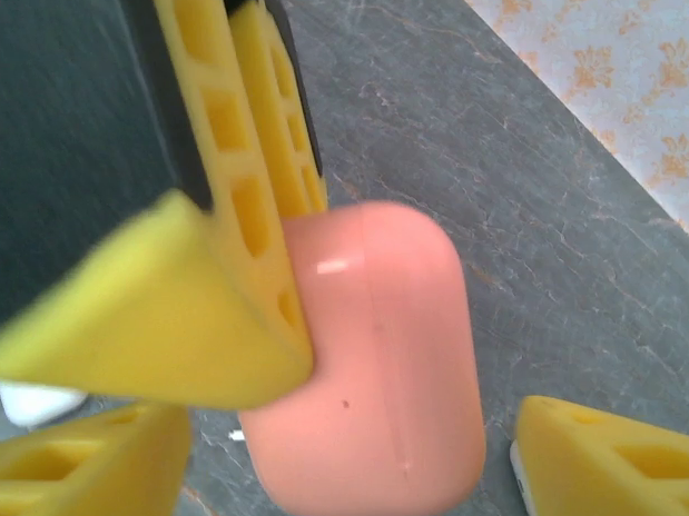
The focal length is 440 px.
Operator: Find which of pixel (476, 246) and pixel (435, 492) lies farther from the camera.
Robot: pixel (476, 246)
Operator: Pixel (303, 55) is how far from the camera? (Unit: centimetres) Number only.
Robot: 46.5
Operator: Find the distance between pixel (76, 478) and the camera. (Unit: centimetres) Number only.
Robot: 6.1
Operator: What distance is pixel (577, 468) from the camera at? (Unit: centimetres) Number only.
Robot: 7.1
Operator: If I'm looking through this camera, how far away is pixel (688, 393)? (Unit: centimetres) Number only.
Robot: 36.1
